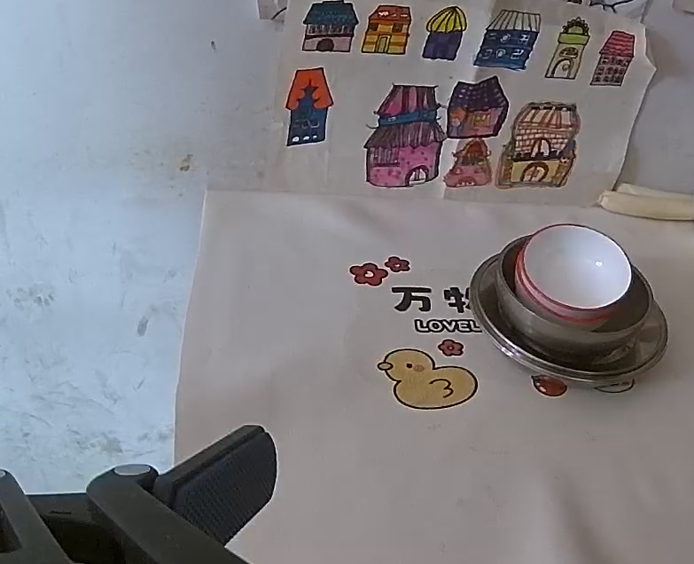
How much distance lies between the surface at <172, 24> and the surface at <31, 38>, point to point (centimetres)? Digits only.
14.1
Which has the lower depth value, the surface at <345, 184> or the surface at <566, 474>?
surface at <566, 474>
How far is the surface at <78, 26> from me, looking through this camera (centimetres)? Digits only.
54.2
